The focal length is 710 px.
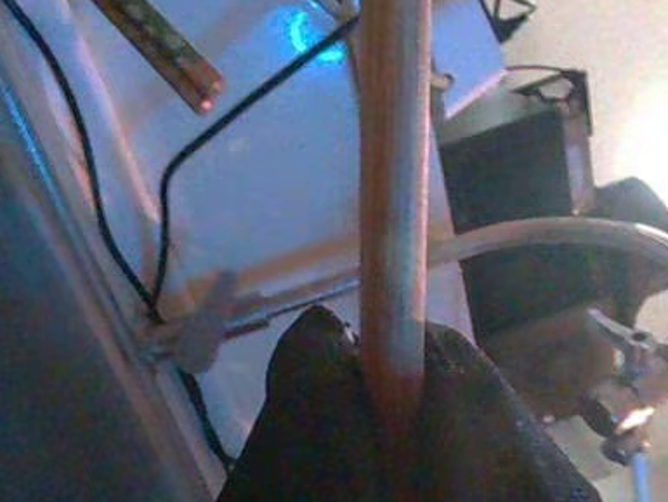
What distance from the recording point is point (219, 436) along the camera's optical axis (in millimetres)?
573

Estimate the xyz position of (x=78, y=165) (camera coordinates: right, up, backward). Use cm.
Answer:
(-15.7, 5.1, -42.7)

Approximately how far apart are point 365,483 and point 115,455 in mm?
420

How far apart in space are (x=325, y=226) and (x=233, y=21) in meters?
0.147

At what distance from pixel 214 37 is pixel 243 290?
16.3cm

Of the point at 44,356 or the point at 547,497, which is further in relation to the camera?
the point at 44,356

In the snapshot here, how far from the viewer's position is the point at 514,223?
1.537ft

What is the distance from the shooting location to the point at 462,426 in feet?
0.236

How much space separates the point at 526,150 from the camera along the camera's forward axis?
0.589 m

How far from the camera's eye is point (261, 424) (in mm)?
76

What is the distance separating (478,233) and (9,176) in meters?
0.286

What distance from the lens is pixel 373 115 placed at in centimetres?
8.2

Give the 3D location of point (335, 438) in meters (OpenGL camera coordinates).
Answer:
(0.000, -0.019, -0.070)

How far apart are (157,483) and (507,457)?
0.438 metres

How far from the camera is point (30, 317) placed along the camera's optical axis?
39.1cm

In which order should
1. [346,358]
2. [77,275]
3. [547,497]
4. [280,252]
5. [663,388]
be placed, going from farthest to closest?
1. [280,252]
2. [77,275]
3. [663,388]
4. [346,358]
5. [547,497]

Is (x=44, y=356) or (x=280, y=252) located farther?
(x=280, y=252)

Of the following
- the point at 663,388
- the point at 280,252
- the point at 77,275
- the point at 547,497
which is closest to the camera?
the point at 547,497

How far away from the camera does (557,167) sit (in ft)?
1.954

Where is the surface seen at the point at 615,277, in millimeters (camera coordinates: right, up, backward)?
(247, -24, -630)

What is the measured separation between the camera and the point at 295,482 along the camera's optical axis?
0.065m

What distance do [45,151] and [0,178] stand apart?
3.4cm

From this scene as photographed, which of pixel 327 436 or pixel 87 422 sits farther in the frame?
pixel 87 422
